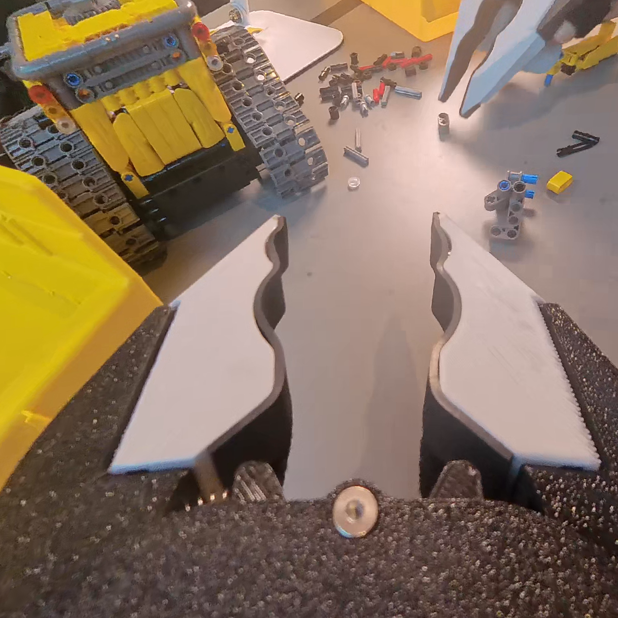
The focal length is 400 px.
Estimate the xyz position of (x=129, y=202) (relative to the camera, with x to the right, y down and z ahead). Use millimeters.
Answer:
(-102, -66, 245)

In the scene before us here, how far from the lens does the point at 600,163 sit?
0.703 ft

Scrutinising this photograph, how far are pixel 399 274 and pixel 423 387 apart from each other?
65 millimetres

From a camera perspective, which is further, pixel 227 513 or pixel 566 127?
pixel 566 127

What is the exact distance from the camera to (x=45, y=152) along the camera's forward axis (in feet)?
0.765

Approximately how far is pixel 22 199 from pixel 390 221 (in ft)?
0.573

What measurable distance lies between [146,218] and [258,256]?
17.2 centimetres

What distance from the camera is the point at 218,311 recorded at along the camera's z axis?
0.096m

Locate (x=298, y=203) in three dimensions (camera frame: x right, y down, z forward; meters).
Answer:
(-0.005, -0.074, 0.264)

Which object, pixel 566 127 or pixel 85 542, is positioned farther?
pixel 566 127

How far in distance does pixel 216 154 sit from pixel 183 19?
7.7 centimetres

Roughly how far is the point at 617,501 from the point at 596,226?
0.196m

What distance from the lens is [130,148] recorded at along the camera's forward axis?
22.6 centimetres

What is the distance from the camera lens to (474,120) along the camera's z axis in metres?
0.262

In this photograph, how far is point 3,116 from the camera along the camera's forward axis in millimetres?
1763

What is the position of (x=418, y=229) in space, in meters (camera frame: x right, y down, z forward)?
(0.068, -0.050, 0.227)

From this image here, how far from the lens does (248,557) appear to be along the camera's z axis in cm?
5.4

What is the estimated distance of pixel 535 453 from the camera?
62 mm

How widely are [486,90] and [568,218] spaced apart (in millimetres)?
102

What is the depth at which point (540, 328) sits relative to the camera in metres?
0.081
